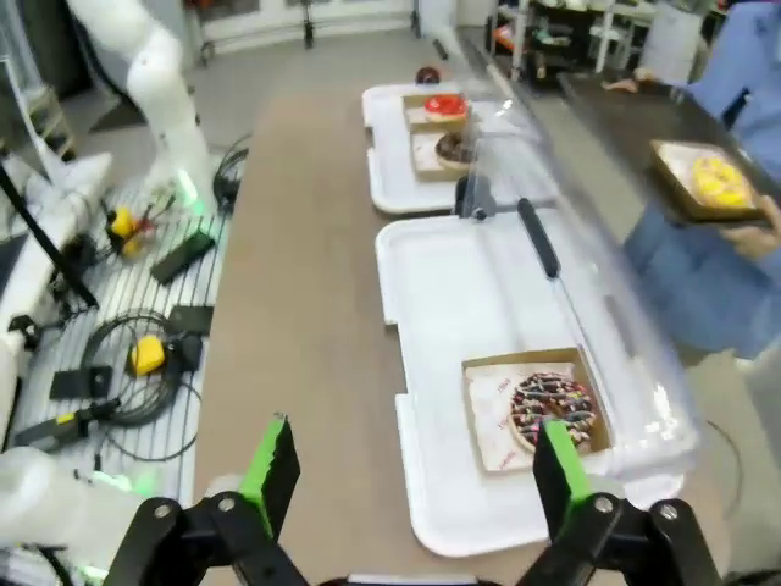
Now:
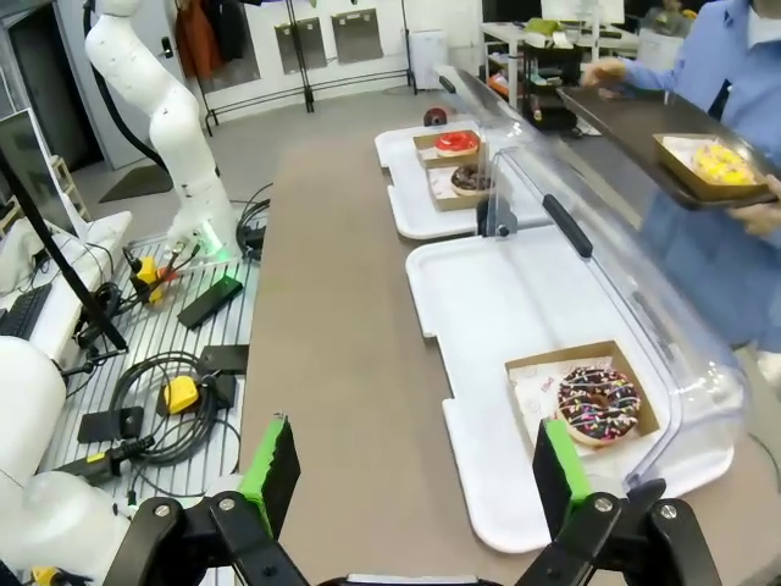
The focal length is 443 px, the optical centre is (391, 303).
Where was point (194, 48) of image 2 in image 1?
out of view
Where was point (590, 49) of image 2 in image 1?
[602, 13]
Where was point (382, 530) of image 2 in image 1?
[326, 520]
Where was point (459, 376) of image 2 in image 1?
[415, 369]
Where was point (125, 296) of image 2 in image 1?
[99, 246]
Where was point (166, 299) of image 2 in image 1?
[140, 251]
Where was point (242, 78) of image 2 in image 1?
[242, 9]
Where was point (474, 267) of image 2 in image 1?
[446, 250]
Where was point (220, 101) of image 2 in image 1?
[217, 32]
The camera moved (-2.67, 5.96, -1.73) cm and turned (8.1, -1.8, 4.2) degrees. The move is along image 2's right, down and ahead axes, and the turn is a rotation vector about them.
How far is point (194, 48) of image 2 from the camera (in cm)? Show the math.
Match in image 1: out of view, so can't triangulate
Depth ≈ 325.1 cm
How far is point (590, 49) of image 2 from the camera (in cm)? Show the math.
Match in image 1: (602, 13)
Lens distortion: too large to triangulate
Depth ≈ 271.5 cm
